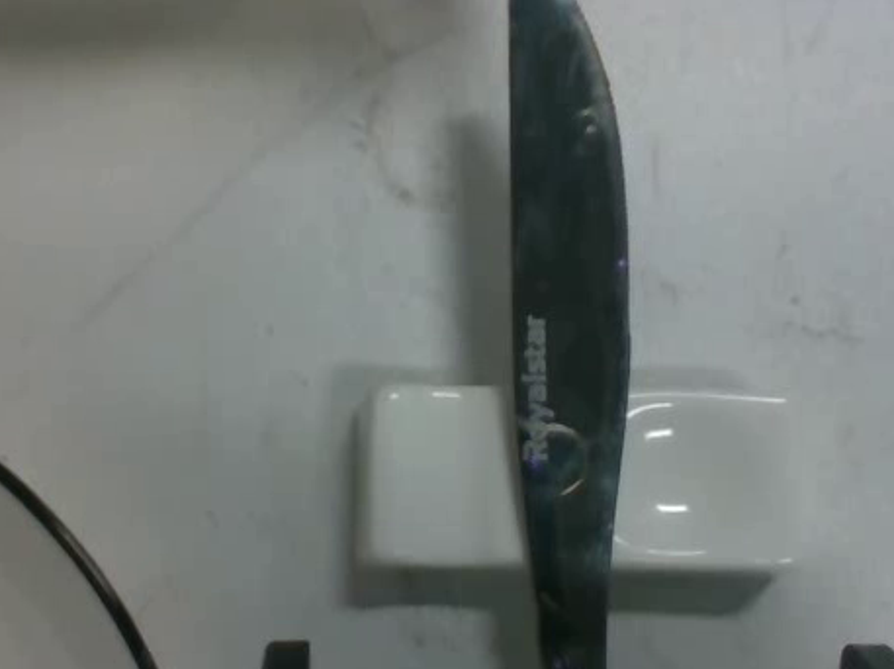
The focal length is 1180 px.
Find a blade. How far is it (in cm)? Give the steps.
Pixel: (570, 237)
Opposite edges: (519, 428), (623, 425)
Size in pixels = √((623 − 519)² + (428 − 425)²) = 104 px
Physical size ≈ 1.6 cm
Depth = focal length × physical size ÷ size in pixels = 1180 × 1.6 ÷ 104 = 18.2 cm
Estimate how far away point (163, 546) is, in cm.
20.2
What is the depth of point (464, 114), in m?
0.21
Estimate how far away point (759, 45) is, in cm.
21.4
